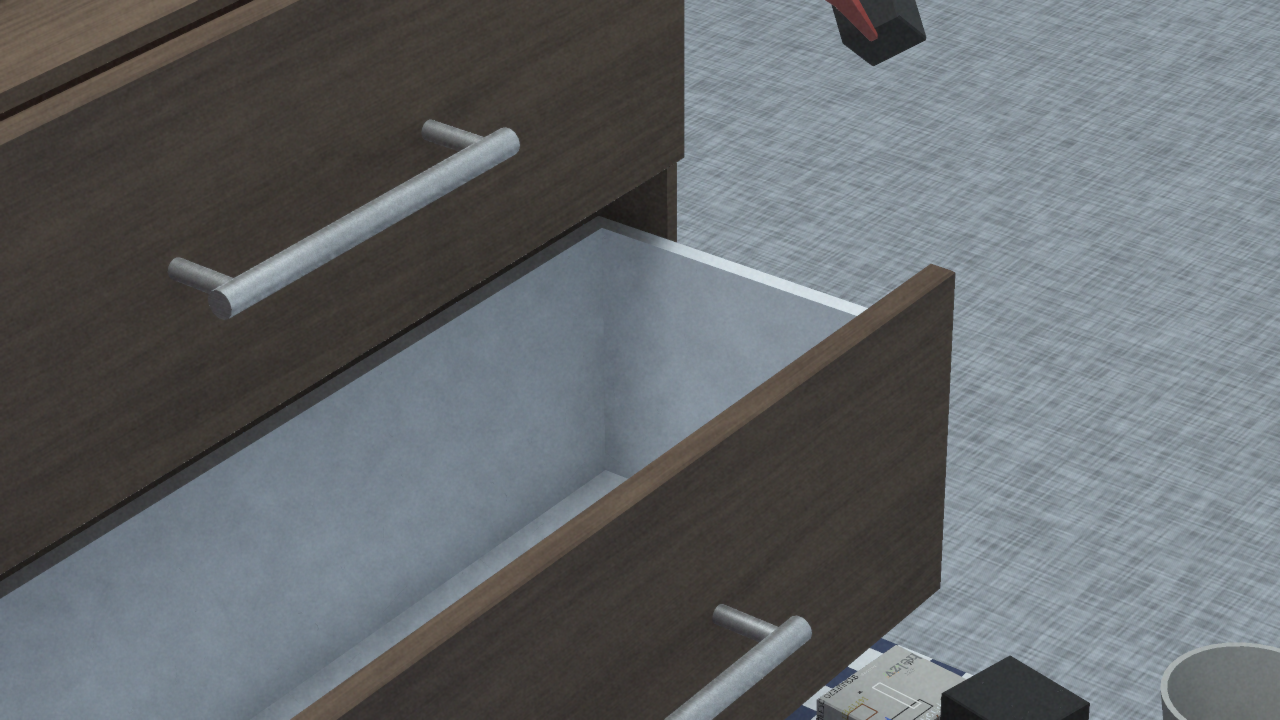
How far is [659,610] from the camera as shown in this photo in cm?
117.2

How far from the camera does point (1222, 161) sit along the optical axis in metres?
3.977

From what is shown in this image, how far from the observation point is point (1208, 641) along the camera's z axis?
3.089 meters

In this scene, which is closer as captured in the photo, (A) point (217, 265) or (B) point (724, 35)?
(A) point (217, 265)

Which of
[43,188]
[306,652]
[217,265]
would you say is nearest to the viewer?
[43,188]

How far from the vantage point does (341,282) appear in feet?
3.877

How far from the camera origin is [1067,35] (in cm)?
430.5

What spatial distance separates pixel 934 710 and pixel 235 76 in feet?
1.879

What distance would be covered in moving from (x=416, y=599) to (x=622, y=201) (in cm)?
19.2

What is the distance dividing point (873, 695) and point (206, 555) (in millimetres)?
425

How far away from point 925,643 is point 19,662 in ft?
6.572

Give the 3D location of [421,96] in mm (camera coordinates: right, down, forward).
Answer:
(-80, -97, 1187)

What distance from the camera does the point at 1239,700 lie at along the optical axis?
148.6cm

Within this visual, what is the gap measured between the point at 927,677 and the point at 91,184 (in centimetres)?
62.2

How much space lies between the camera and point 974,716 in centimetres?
145.3

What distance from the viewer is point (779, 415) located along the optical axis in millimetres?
1201

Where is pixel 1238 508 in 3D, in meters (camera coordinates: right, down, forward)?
(0.611, 0.151, 3.293)

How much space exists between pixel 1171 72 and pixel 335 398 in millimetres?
3076

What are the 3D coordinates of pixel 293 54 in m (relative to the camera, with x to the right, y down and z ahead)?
(-0.120, -0.106, 1.121)

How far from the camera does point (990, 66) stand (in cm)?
422.2

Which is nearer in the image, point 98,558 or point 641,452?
point 98,558

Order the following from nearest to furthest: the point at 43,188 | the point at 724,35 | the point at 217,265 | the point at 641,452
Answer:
the point at 43,188 → the point at 217,265 → the point at 641,452 → the point at 724,35
